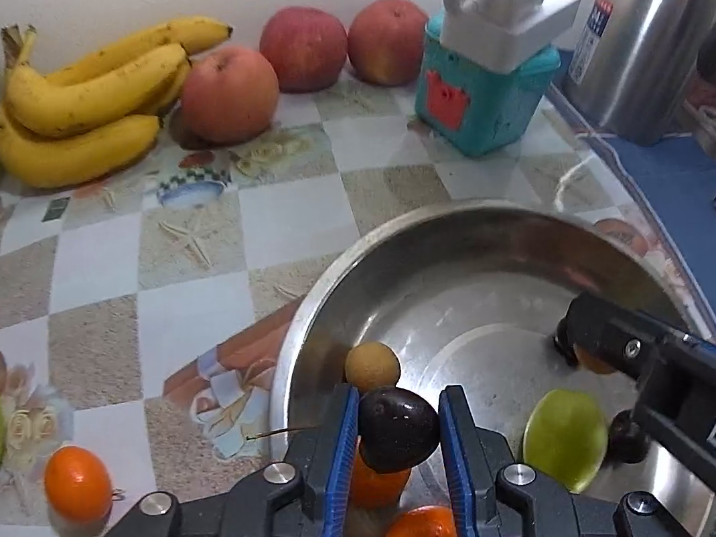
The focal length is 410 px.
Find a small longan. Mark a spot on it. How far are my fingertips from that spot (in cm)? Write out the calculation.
Where the fingertips would meet: pixel (392, 394), depth ~ 13.1 cm
Small longan: pixel (372, 365), depth ~ 17.8 cm
Ahead = object depth - fingertip depth = 17.8 - 13.1 = 4.7 cm
Right of the fingertips ~ -0.9 cm
Down from the fingertips ~ 0.0 cm
Total distance = sqrt(ahead**2 + right**2 + down**2) = sqrt(4.7**2 + (-0.9)**2 + 0.0**2) = 4.8 cm
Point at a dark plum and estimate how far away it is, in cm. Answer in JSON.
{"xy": [398, 437], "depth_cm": 11.5}
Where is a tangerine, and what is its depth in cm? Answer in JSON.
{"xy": [77, 483], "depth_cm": 12.3}
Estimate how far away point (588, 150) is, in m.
0.317
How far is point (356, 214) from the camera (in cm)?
24.5
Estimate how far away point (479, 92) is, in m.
0.241
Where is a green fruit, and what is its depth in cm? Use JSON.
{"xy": [566, 439], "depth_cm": 15.6}
